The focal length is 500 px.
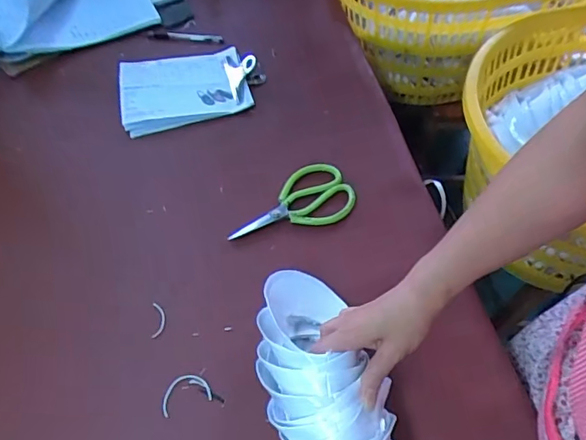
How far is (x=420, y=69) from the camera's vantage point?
1.00 m

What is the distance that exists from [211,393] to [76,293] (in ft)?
0.76

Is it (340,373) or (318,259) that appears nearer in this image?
(340,373)

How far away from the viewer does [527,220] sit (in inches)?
16.76

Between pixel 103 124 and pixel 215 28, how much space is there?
313mm

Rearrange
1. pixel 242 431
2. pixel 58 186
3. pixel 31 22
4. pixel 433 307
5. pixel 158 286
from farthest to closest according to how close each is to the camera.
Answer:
pixel 31 22, pixel 58 186, pixel 158 286, pixel 242 431, pixel 433 307

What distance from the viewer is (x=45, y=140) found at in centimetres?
87.0

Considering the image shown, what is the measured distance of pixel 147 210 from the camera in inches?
29.70

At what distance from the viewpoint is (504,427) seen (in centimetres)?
57.1

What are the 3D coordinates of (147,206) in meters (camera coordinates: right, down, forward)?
(-0.218, -0.020, 0.758)

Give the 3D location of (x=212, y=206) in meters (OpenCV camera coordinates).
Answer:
(-0.121, -0.021, 0.759)

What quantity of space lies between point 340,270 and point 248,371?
18.7 cm

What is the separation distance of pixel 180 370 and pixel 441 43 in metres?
0.72

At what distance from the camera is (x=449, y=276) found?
18.42 inches

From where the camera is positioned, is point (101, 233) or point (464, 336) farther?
point (101, 233)

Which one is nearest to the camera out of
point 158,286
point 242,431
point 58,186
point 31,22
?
point 242,431

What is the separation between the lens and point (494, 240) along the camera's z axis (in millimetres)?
442

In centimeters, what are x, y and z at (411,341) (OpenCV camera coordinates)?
(11.6, 11.8, 49.3)

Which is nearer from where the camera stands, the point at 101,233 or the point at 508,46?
the point at 101,233

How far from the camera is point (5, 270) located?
687 mm

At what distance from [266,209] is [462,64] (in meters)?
0.53

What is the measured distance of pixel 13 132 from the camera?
0.88 meters

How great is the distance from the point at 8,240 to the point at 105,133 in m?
0.24
